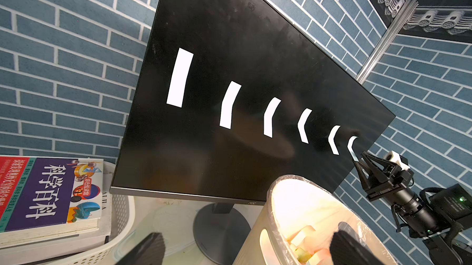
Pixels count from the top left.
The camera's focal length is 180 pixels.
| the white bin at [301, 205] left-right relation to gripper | right |
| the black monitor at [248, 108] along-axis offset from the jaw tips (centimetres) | 24.7 |
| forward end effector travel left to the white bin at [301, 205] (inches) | 9.4 |
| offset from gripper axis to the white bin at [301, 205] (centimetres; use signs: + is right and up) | 12.7, -23.9 |
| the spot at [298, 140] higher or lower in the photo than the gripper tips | higher |
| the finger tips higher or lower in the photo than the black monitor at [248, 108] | lower |
